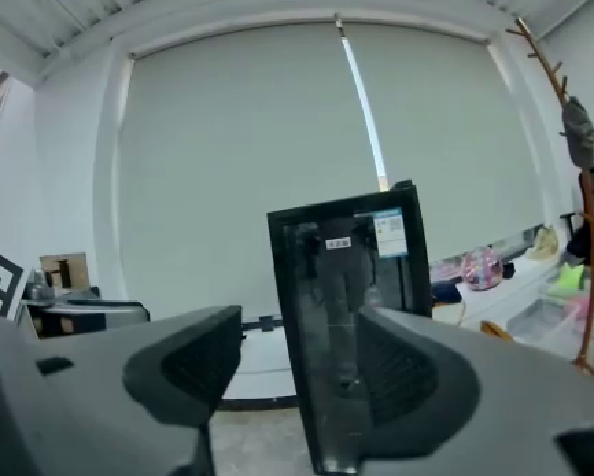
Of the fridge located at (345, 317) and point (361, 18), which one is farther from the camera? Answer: Point (361, 18), it's more distant.
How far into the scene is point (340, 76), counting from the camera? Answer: Approximately 112.0 cm.
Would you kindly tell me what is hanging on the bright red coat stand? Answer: The stand is brown; a grey cap hangs on it.
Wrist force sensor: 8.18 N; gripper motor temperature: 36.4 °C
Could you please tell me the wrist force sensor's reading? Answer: The wrist force sensor reads 8.18 N.
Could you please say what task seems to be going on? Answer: Possibly approaching the black glass-fronted cabinet
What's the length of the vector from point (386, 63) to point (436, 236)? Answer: I'd say 129.5 cm.
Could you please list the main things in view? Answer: Gripper jaws, black glass-fronted cabinet, window blinds, coat stand, assorted items on a ledge
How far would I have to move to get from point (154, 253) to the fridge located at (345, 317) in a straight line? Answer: Straight line: 120.3 cm.
